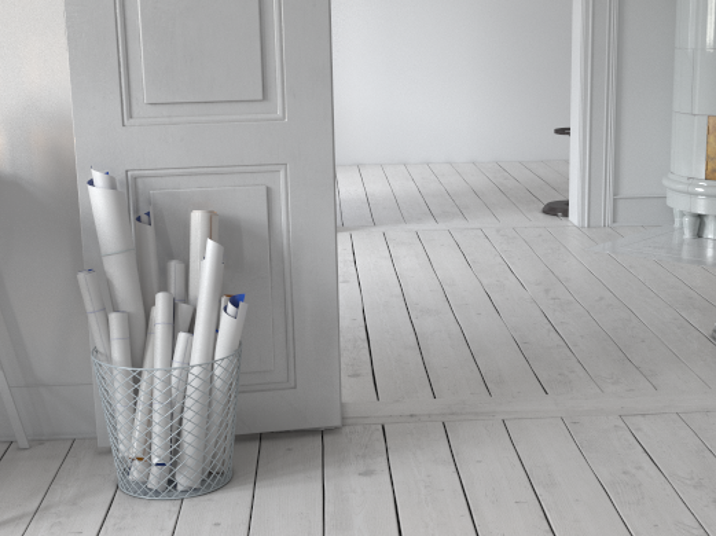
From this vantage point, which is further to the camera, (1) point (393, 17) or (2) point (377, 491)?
(1) point (393, 17)

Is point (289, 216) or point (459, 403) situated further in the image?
point (459, 403)

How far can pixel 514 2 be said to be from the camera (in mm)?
8975

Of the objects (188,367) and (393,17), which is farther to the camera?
(393,17)

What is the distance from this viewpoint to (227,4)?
10.3 feet

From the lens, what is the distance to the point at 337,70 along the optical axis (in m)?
9.03

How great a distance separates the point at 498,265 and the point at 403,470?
2.54 m

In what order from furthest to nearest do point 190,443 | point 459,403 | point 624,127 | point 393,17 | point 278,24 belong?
1. point 393,17
2. point 624,127
3. point 459,403
4. point 278,24
5. point 190,443

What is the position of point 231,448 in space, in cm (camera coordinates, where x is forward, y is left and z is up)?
(311, 32, -46)

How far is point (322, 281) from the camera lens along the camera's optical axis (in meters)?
3.35

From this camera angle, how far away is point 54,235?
3.36 meters

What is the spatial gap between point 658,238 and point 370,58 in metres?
3.52

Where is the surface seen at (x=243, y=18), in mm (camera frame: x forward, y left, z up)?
(3165, 291, 640)

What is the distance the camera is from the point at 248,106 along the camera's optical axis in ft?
10.6

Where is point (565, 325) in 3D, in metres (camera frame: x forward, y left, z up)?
(4.53, -0.78, -0.21)

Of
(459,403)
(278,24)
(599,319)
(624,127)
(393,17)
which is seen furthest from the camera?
(393,17)

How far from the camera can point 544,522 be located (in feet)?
9.26

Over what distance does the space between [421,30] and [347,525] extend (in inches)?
260

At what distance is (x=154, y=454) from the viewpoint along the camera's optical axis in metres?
2.98

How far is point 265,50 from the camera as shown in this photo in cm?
320

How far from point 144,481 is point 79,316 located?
1.89ft

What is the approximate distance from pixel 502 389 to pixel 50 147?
60.5 inches

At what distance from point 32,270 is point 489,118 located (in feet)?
20.3
